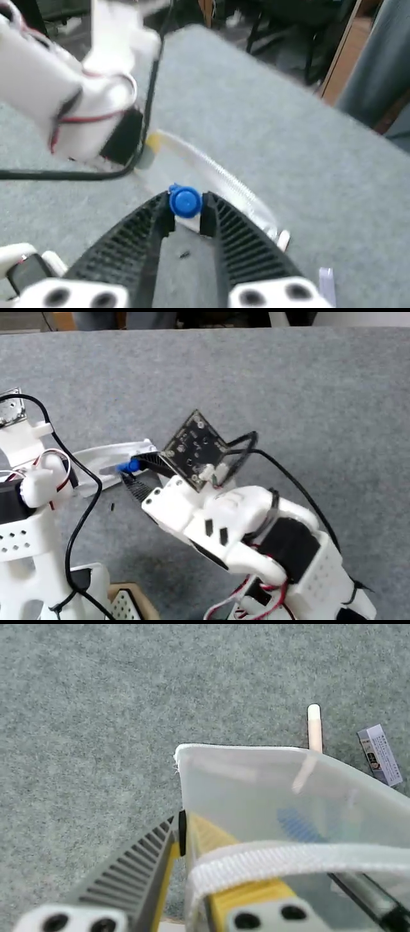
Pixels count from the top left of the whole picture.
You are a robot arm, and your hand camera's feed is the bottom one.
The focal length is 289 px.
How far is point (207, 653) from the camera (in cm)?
27.3
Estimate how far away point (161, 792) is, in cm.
27.0
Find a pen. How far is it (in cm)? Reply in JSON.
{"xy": [314, 727], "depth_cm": 28.2}
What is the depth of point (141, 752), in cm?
26.9
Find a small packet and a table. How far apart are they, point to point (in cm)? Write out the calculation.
Small packet: at (380, 756), depth ≈ 28.5 cm
Table: at (96, 720), depth ≈ 27.0 cm
Difference in the image plane ≈ 27.5 cm
Depth difference = 28.5 - 27.0 = 1.5 cm
Total distance = √(difference in the image plane² + depth difference²) = √(27.5² + 1.5²) = 27.5 cm
